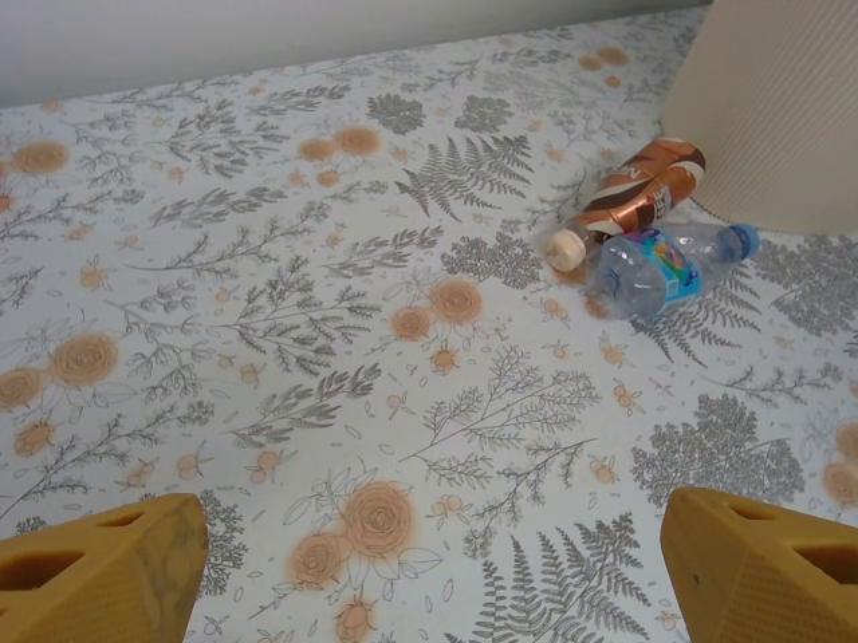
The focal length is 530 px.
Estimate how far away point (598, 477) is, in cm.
35.4
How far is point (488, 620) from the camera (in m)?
0.300
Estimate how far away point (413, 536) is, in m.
0.319
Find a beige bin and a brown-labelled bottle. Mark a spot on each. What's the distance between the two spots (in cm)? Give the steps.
Beige bin: at (764, 93), depth ~ 41.9 cm
Brown-labelled bottle: at (660, 177), depth ~ 43.7 cm
Offset in the image plane ~ 10.0 cm
Depth offset = 43.7 - 41.9 = 1.8 cm
Distance = sqrt(offset in the image plane**2 + depth offset**2) = sqrt(10.0**2 + 1.8**2) = 10.2 cm
